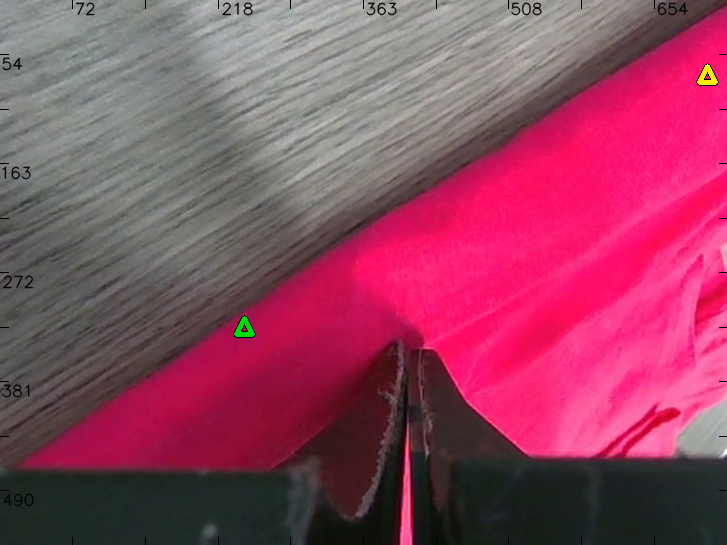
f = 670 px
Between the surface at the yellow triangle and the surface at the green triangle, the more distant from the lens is the surface at the yellow triangle.
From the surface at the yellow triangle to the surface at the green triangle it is 119 mm.
